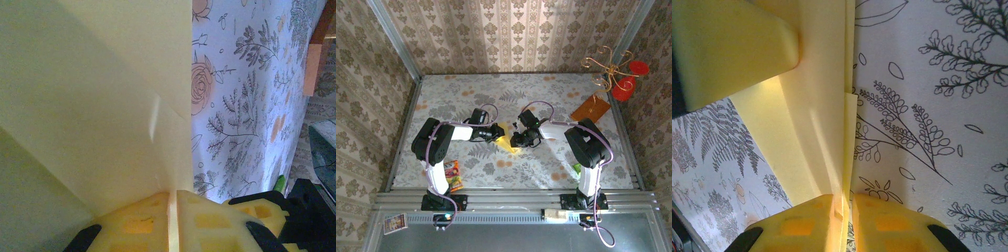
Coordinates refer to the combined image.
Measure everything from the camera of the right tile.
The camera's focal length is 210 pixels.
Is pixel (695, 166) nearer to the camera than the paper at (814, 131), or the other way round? The paper at (814, 131).
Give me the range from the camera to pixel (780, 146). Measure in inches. 4.3 inches.
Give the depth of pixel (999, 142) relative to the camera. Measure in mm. 57 millimeters.
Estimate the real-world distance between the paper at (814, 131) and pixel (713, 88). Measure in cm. 4.4 centimeters.
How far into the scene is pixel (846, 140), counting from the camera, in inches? 3.3 inches.
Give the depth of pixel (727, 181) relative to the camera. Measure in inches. 6.6 inches.
